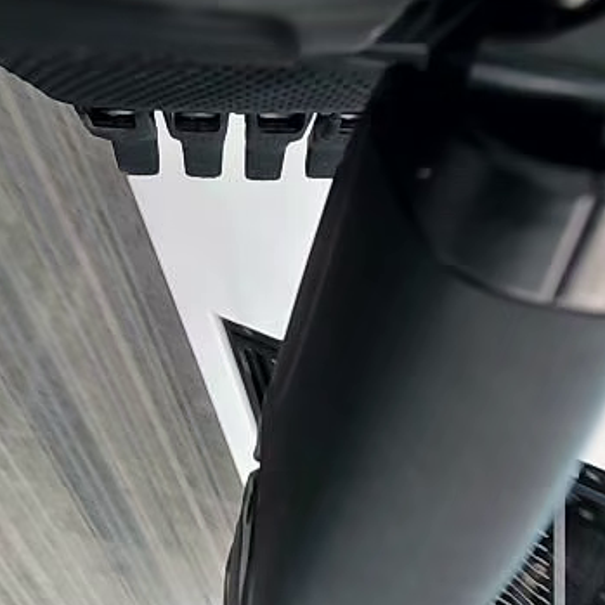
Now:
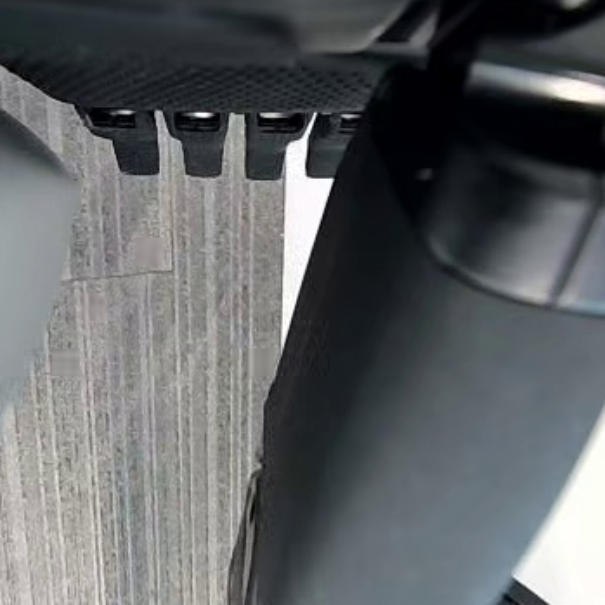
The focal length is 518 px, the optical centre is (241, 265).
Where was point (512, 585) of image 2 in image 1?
hidden
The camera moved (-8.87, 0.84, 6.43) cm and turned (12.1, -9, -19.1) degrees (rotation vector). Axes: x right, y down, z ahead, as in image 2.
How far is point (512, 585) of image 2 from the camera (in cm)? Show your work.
In image 1: hidden, so can't triangulate
Estimated depth ≈ 40.8 cm
